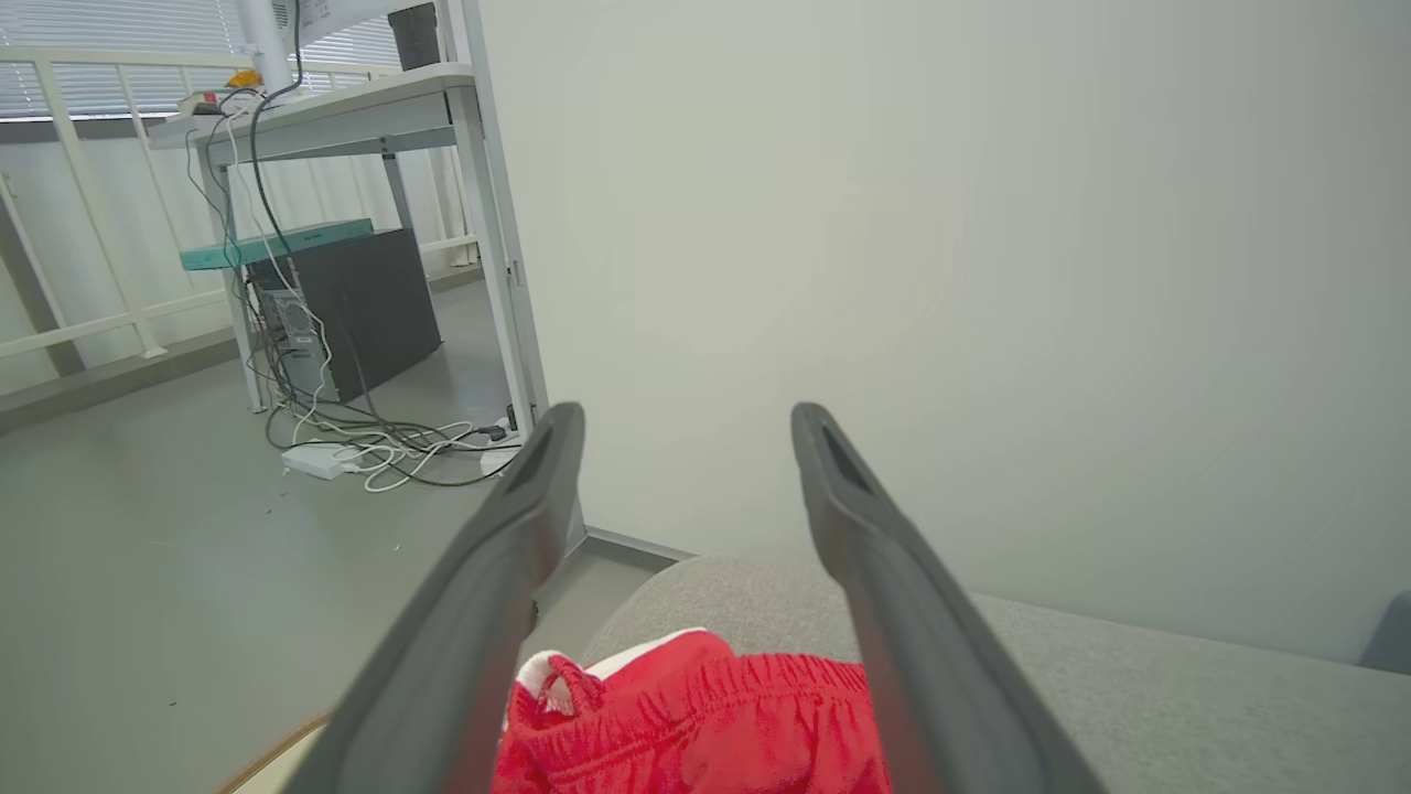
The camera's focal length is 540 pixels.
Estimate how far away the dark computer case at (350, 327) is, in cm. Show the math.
Physical size ~ 44.0 cm
Endpoints: (329, 243), (366, 388)
Size in pixels = sqrt((366 - 329)**2 + (388 - 243)**2) = 150 px
Depth = focal length * physical size / size in pixels = 540 * 44.0 / 150 = 158.4 cm
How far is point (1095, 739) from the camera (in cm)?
24.6
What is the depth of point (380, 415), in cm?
152.1
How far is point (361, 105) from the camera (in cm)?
88.4
